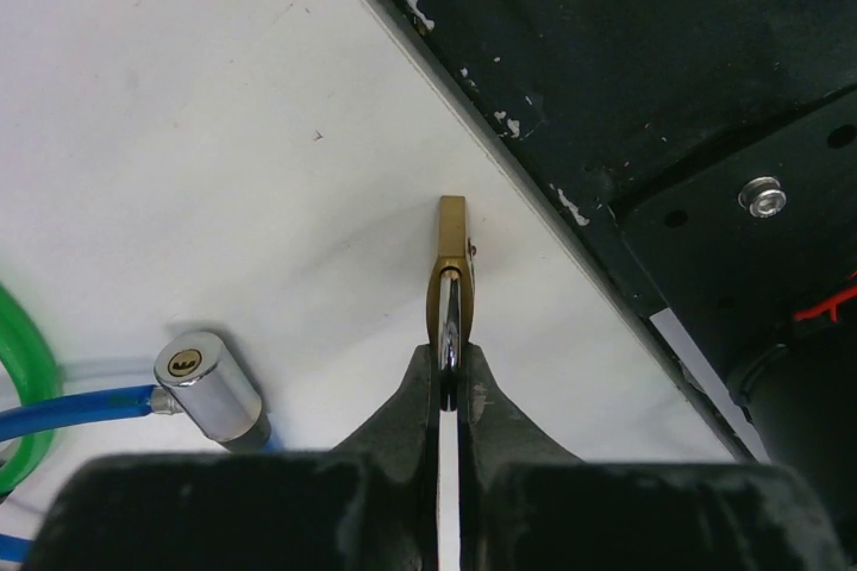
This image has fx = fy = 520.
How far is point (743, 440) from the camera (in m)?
0.23
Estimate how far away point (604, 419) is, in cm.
22.7
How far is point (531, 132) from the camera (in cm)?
13.1
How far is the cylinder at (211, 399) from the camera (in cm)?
18.4
